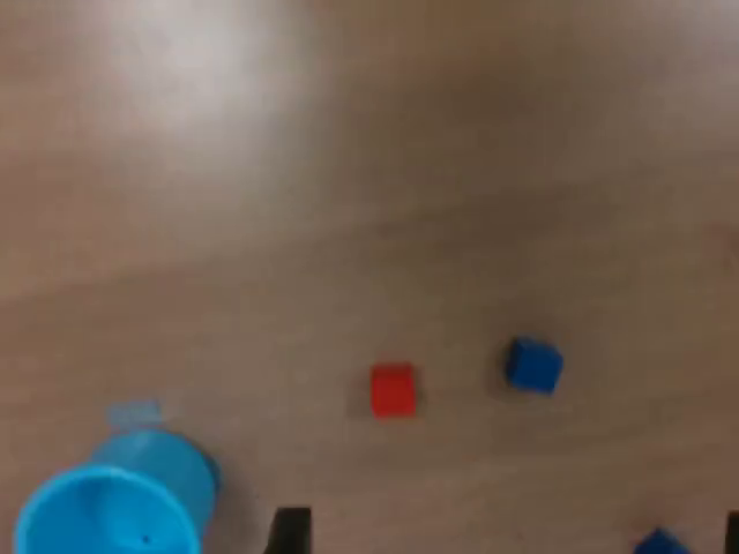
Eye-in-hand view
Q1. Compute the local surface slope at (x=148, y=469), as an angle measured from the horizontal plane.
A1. 85 deg

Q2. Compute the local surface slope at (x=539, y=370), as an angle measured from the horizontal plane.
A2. 1 deg

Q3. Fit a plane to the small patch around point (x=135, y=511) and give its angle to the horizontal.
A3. 1 deg

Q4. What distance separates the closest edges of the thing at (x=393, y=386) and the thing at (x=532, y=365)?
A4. 54 mm

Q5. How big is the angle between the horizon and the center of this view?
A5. 80 deg

